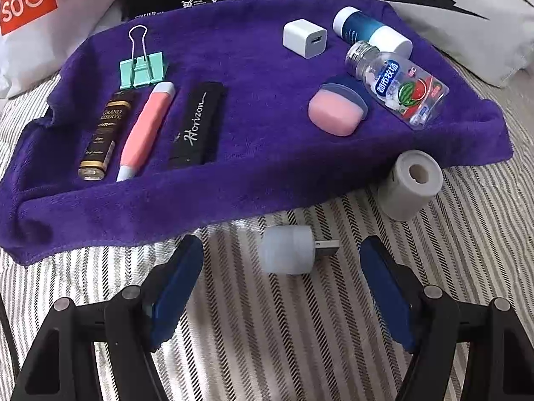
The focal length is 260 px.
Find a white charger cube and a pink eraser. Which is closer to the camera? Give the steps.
White charger cube: at (306, 38), depth ≈ 19.6 cm
Pink eraser: at (334, 113), depth ≈ 15.5 cm
Depths: 15.5 < 19.6
Closer: pink eraser
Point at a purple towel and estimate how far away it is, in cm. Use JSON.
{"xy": [275, 162], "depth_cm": 11.2}
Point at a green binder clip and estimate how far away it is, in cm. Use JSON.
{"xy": [147, 69], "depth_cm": 18.5}
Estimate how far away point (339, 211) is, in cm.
14.1
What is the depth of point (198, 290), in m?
0.115
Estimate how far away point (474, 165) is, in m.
0.161
